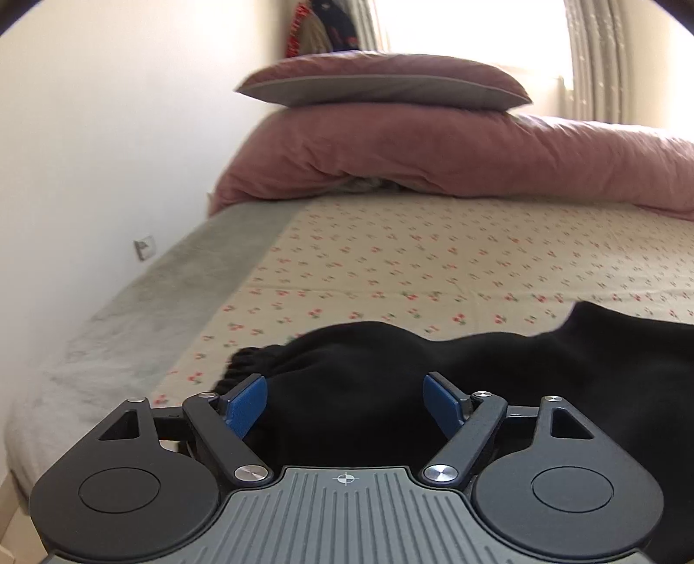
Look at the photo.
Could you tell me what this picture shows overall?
A gripper with two dark grey fingers is in front of a bed that has a flowered sheet, pink bedding piled at the far end and a black garment or cloth lying across it.
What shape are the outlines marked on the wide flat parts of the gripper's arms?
They are round, close to circles or ovals.
Compute the depth of the grey-pink pillow seen at x=382, y=83 in camera coordinates. A rough figure will do. Reply in plain English.
584 millimeters or so.
What's the camera depth reading for the spot at pixel x=506, y=265? A rough figure will do. Reply in plain English.
393 millimeters.
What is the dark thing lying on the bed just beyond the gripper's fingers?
It is a piece of black fabric, possibly a garment.
How far into the scene is the point seen at x=174, y=295, counting from the camera? A rough figure will do. Reply in plain English.
That's 408 millimeters.
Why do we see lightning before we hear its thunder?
Light travels much faster through air than sound does.
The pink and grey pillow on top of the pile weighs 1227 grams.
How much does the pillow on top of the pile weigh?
It weighs 1227 grams.
